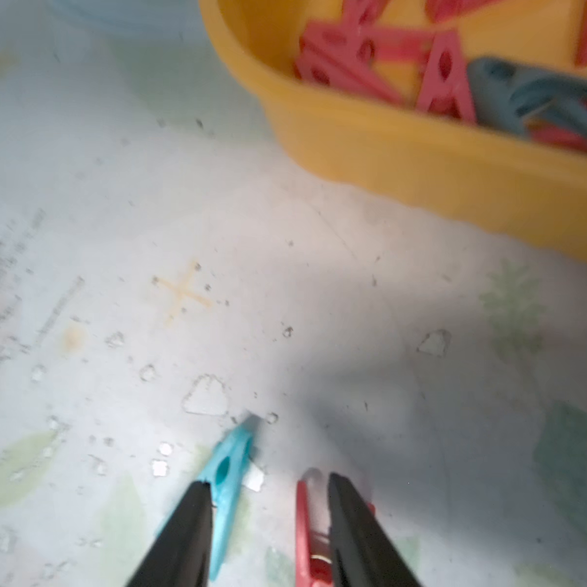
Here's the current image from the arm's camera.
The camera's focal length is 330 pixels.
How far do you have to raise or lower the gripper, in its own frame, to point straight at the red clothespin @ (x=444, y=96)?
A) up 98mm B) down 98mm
A)

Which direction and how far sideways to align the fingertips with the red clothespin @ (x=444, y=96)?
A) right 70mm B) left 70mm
A)

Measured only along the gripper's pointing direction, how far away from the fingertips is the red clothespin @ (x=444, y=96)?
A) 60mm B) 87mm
B)

